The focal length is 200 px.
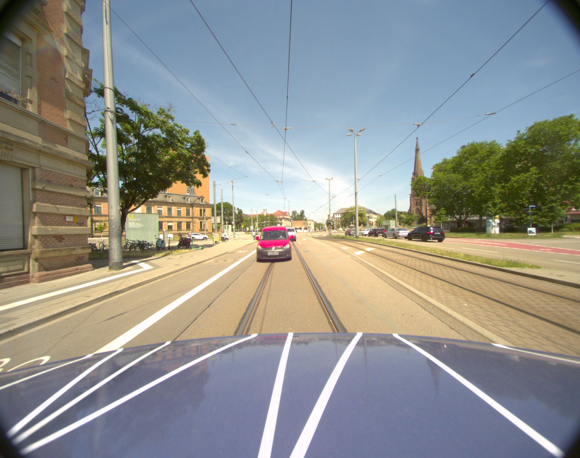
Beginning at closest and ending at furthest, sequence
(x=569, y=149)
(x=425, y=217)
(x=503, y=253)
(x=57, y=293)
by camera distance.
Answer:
(x=57, y=293) → (x=503, y=253) → (x=569, y=149) → (x=425, y=217)

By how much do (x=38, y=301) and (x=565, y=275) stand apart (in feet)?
49.8

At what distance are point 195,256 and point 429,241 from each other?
23911 mm

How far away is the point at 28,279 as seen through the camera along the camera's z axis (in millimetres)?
5833

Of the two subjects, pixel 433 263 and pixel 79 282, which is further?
pixel 433 263

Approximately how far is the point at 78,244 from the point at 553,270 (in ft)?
56.7

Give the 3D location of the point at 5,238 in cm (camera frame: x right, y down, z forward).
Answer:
(-772, 20, 550)

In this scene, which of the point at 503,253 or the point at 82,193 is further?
the point at 503,253

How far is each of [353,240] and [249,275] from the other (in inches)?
771

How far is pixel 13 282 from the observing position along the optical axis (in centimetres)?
552

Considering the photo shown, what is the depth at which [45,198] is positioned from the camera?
622cm

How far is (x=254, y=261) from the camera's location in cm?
1107

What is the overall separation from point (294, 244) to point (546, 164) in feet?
147

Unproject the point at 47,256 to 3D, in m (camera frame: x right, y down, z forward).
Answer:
(-7.38, 0.75, 6.18)

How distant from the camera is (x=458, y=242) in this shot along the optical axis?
68.3 ft

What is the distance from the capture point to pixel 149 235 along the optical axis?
85.0 ft

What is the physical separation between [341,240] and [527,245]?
16.4 metres

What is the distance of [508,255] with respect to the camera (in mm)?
11647

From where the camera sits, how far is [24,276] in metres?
5.75

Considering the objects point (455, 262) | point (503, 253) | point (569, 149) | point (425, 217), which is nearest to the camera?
point (455, 262)

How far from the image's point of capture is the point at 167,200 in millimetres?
61509

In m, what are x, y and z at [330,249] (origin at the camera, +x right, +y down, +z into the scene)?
(3.18, 1.42, 16.36)

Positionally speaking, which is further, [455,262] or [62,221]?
[455,262]
